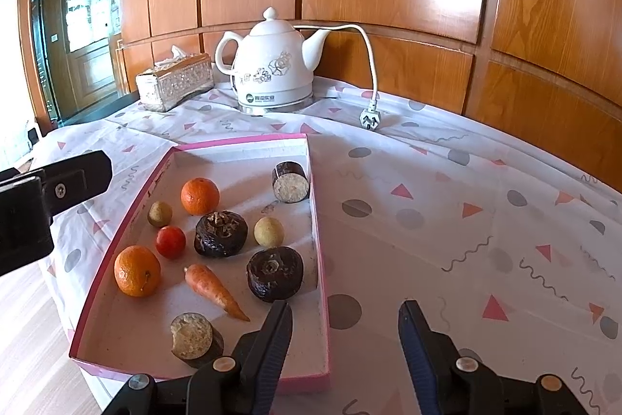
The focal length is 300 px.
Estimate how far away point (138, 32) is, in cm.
78.5
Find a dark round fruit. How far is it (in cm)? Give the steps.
Pixel: (274, 271)
Edge pixels: (247, 279), (302, 269)
Span in pixels = sqrt((302 - 247)**2 + (279 - 269)**2) = 56 px
Real span ~ 4.0 cm
Depth = focal length * real span / span in pixels = 300 * 4.0 / 56 = 21.4 cm
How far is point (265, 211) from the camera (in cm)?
28.2
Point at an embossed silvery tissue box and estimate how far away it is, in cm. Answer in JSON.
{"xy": [183, 75], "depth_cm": 53.4}
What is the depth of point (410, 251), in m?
0.26
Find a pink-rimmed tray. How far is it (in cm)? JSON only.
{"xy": [122, 337], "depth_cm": 16.7}
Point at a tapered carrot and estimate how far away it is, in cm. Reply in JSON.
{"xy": [200, 278], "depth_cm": 19.4}
